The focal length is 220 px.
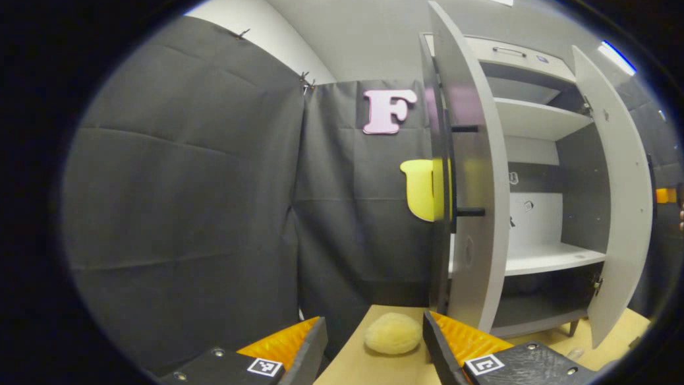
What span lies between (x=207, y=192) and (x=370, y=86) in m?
1.086

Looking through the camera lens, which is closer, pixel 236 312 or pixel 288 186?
pixel 236 312

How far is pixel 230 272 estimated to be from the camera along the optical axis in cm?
62.0

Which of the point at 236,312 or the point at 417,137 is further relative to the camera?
the point at 417,137

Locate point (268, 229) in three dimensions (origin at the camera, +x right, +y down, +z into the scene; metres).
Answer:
(-0.310, 0.168, 0.830)

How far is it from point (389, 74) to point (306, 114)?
2.556m

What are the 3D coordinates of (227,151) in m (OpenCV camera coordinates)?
(-0.431, -0.177, 0.691)

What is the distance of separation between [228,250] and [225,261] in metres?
0.043

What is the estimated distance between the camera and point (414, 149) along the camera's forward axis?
924 millimetres

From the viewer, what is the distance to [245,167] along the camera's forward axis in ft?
2.525

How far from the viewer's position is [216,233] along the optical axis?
612 mm

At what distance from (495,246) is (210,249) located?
0.734 m

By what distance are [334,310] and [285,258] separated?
38.6cm

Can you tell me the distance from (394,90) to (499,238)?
1.181 m

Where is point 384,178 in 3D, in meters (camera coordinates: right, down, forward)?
(0.188, -0.070, 0.924)

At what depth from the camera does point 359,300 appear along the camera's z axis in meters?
0.883

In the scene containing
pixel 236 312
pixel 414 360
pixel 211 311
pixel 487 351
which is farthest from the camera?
pixel 236 312

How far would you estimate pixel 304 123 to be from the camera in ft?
3.711

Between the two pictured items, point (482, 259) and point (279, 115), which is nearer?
point (482, 259)

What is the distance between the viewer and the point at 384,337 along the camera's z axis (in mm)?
478

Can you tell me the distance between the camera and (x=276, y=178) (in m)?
0.921

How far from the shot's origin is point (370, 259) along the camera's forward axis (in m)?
0.881

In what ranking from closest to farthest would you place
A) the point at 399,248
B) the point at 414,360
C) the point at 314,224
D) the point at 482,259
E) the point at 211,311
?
the point at 482,259, the point at 414,360, the point at 211,311, the point at 399,248, the point at 314,224
